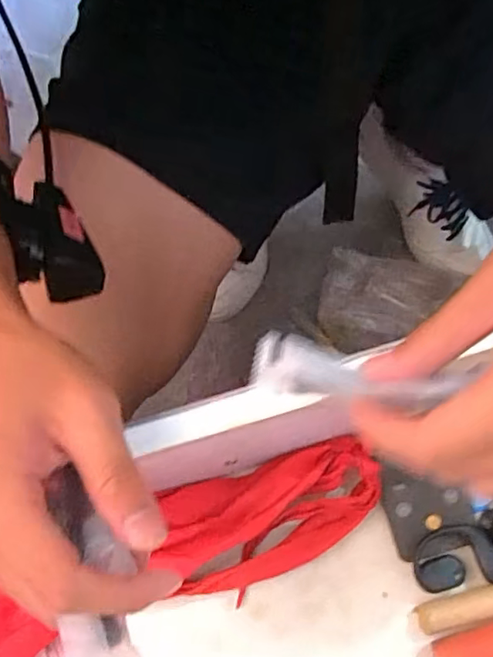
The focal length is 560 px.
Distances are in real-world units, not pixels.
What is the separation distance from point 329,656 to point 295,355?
197mm

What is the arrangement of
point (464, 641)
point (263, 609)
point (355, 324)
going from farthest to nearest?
point (355, 324)
point (263, 609)
point (464, 641)

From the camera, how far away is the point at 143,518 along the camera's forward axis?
20.9 centimetres

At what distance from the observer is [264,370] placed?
241mm

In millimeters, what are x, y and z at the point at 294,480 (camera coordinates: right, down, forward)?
(29, 91, 321)

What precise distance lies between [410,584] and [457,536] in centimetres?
4.1

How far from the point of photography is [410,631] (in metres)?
0.30

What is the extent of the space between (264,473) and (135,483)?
13.3 cm

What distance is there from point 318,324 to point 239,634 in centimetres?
46.2

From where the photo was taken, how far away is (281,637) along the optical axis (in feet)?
1.01

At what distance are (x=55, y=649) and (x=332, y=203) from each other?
45.3 centimetres

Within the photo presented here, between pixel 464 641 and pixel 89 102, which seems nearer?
pixel 464 641

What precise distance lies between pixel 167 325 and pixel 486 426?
1.057 ft

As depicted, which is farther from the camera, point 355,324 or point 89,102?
point 355,324

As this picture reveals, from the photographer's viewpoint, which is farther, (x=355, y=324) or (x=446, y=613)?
(x=355, y=324)

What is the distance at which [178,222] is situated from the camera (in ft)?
1.51

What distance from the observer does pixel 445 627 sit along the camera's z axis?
281 millimetres

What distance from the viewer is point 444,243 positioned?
0.73m

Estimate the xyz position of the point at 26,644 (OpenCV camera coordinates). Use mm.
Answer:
(-128, 185, 313)

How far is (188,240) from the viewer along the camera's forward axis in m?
0.47

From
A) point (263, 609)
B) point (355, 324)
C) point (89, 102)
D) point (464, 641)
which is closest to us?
point (464, 641)

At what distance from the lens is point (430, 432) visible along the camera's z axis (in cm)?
17.1

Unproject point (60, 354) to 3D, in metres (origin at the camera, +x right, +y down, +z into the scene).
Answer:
(-0.073, 0.013, 0.237)
